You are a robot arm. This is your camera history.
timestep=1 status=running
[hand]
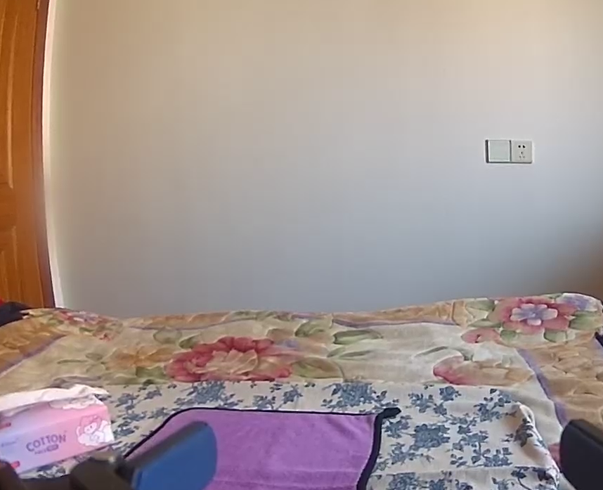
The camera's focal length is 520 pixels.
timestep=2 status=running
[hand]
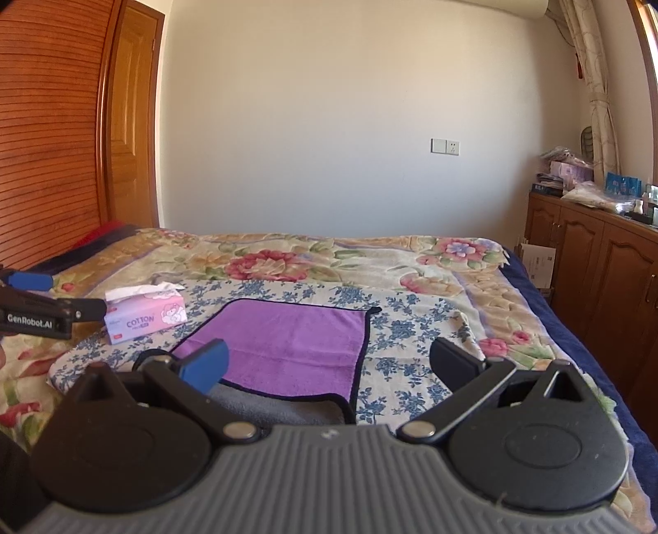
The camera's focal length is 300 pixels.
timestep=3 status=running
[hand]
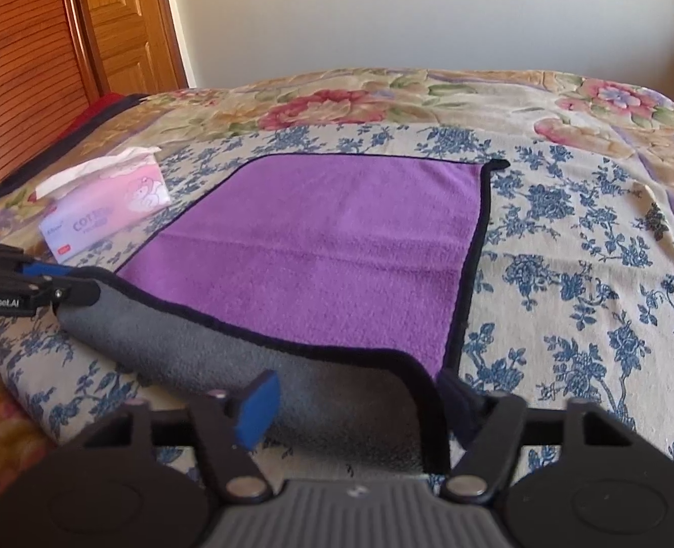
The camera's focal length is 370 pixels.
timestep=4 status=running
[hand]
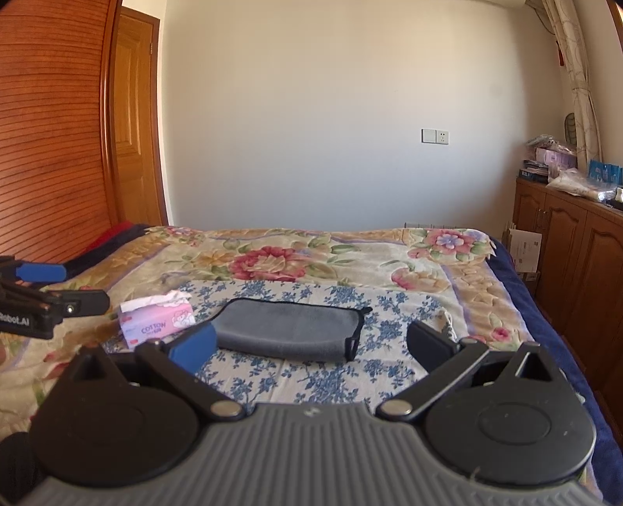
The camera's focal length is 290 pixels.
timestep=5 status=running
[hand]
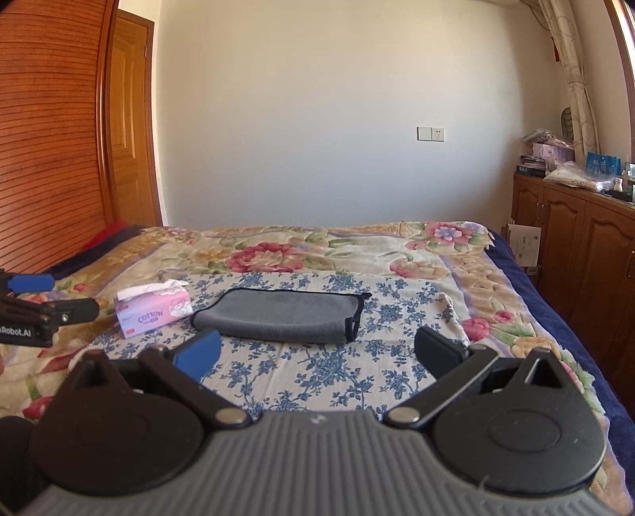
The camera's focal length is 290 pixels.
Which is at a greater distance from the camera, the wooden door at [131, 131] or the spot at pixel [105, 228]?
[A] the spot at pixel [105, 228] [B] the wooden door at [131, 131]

[B]

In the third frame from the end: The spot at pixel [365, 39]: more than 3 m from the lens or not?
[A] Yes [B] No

[B]

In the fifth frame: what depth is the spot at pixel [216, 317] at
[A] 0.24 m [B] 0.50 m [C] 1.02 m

[B]

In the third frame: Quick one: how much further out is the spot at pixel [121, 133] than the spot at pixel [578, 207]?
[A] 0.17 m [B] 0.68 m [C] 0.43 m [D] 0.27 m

[C]

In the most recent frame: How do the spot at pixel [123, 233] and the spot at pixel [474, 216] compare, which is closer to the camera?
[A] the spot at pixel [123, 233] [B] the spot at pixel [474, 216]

[A]

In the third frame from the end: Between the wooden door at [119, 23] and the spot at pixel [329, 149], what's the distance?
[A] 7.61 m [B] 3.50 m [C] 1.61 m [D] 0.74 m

[C]

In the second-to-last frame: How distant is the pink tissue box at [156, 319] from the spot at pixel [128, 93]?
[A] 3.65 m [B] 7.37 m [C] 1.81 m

[C]

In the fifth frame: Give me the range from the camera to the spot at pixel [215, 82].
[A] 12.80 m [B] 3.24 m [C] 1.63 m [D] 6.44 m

[C]

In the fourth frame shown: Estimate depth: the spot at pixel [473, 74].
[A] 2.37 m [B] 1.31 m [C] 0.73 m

[B]

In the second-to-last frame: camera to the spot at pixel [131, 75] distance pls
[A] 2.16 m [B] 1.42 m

[B]

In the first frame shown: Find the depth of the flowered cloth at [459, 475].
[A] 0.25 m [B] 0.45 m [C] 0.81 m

[B]

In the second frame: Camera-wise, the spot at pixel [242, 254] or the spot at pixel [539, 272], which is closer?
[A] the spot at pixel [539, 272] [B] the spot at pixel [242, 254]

[B]

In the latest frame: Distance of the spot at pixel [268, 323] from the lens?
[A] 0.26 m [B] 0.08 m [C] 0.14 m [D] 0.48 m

[D]

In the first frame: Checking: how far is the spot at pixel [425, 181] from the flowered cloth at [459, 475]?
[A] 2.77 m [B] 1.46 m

[B]

